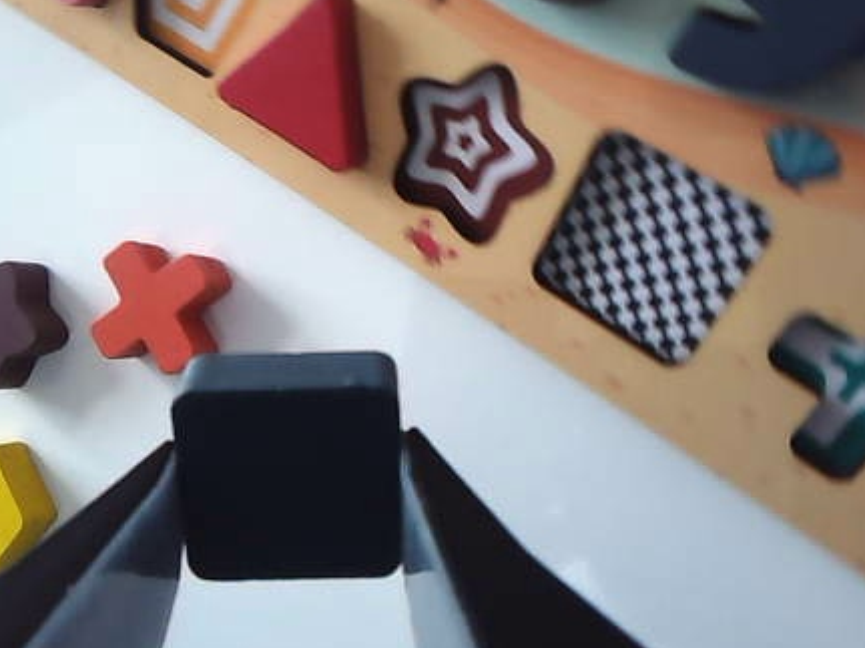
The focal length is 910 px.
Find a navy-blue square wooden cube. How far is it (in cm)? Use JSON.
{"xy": [285, 436], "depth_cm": 11.1}
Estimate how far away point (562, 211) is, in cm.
17.8
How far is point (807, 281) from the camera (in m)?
0.157
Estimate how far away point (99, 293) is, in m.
0.233
